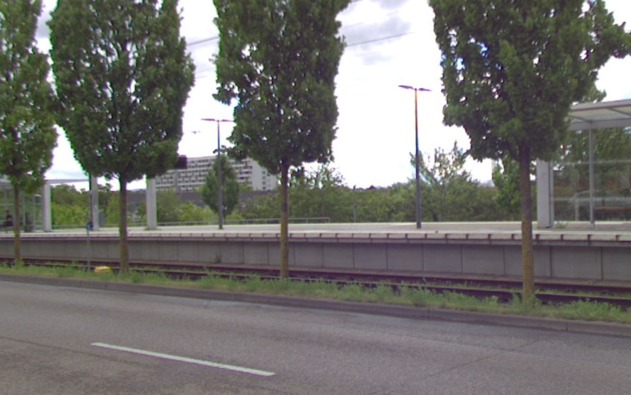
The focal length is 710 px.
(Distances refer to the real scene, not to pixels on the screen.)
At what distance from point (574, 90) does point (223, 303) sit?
636 cm

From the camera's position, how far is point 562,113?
9625 mm

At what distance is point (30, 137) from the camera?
21.0m

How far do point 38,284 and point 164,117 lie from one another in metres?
4.64

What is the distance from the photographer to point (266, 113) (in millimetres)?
12962

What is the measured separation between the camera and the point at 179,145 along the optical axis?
17.4 m

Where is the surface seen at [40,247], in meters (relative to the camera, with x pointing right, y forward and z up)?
(-12.26, 33.35, -2.20)

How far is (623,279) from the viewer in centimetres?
1458

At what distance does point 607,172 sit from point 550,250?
15.8 metres

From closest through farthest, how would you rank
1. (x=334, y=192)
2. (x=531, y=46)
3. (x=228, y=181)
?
1. (x=531, y=46)
2. (x=334, y=192)
3. (x=228, y=181)

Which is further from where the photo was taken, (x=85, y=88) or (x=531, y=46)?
(x=85, y=88)

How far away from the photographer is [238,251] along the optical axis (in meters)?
23.4

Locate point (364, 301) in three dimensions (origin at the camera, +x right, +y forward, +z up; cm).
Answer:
(75, 1052, -151)

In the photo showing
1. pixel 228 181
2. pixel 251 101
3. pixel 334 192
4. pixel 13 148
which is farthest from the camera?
pixel 228 181

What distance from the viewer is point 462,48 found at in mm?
9689

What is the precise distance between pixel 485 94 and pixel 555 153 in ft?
4.22

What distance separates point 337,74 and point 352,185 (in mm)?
28769

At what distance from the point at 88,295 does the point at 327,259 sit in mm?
8119

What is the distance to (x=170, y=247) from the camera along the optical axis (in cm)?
2610

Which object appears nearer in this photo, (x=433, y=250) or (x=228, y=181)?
(x=433, y=250)

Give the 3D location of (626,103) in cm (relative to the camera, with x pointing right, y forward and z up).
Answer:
(653, 1437, 192)

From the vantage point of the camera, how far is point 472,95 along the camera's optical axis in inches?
383
